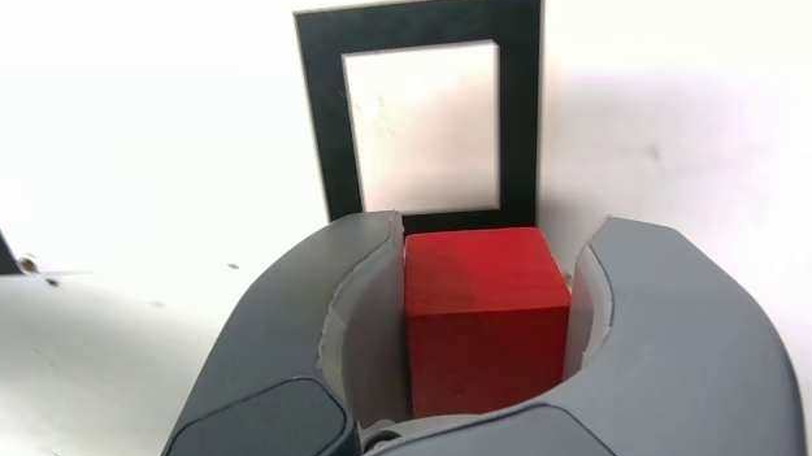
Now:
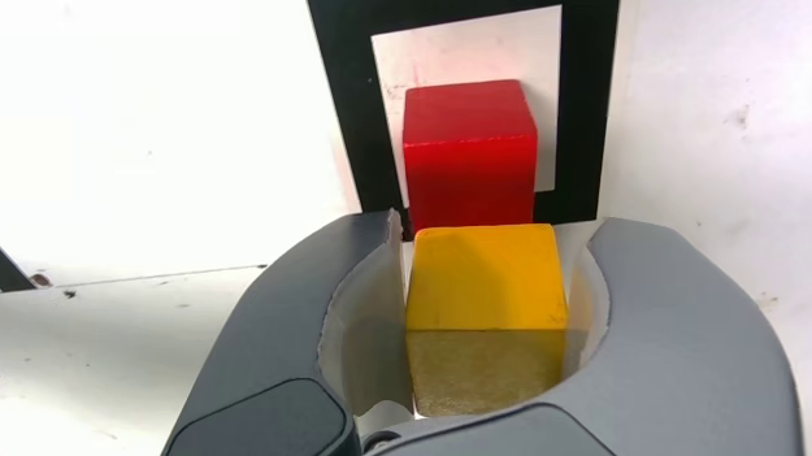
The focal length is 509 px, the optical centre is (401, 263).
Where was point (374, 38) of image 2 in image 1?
[346, 57]
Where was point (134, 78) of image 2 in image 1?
[149, 79]
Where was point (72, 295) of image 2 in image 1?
[54, 284]
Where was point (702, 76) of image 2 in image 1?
[616, 112]
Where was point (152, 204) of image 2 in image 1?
[145, 196]
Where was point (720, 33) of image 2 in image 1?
[626, 77]
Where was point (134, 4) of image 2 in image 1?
[160, 19]
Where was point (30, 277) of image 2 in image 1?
[19, 261]
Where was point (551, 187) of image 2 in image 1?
[496, 206]
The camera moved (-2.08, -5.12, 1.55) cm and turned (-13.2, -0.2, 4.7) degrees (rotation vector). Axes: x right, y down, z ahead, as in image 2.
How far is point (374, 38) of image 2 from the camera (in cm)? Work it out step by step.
In image 1: (346, 57)
Lens distortion: small
With the camera's turn undone = (346, 57) rotated by (13.2, 0.2, -4.7) degrees = (316, -90)
Shift in y = -90 - 38 = -128 px
Pixels from centre = -90 - 263 = -353 px
Depth = (focal length * move down - pixels from centre * move ahead) / shift = (509 * (-5.12) - (-353) * 1.55) / (-128) = (-2606.08 - (-547.15)) / (-128) = -2058.93 / (-128) = 16.1 cm
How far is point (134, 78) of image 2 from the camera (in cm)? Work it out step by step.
In image 1: (149, 79)
Lens distortion: small
With the camera's turn undone = (149, 79) rotated by (13.2, 0.2, -4.7) degrees = (101, -43)
Shift in y = -43 - 78 = -121 px
Pixels from centre = -43 - 263 = -306 px
Depth = (focal length * move down - pixels from centre * move ahead) / shift = (509 * (-5.12) - (-306) * 1.55) / (-121) = (-2606.08 - (-474.3)) / (-121) = -2131.78 / (-121) = 17.6 cm
